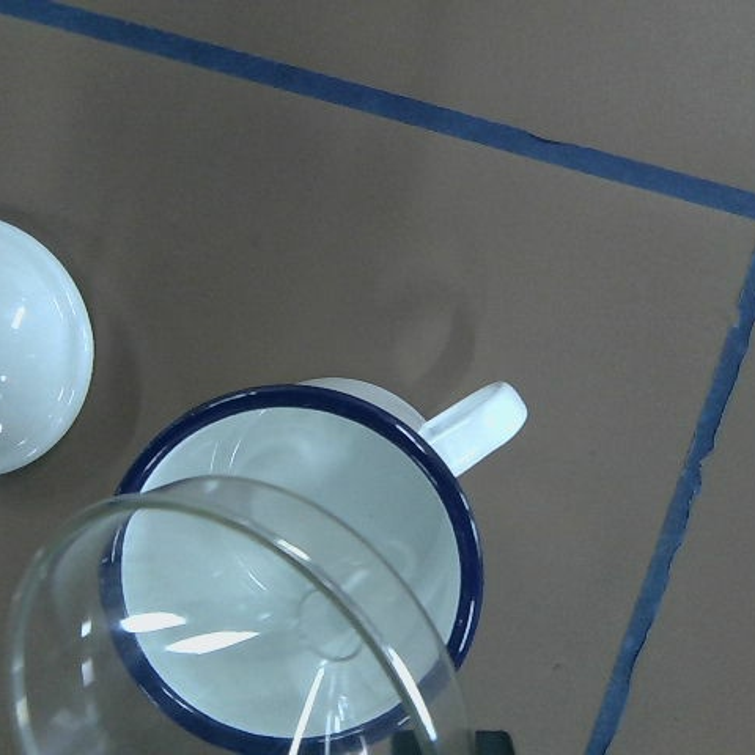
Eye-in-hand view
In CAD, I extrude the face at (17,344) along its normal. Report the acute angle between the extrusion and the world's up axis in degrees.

roughly 8 deg

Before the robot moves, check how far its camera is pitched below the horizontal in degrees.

roughly 83 deg

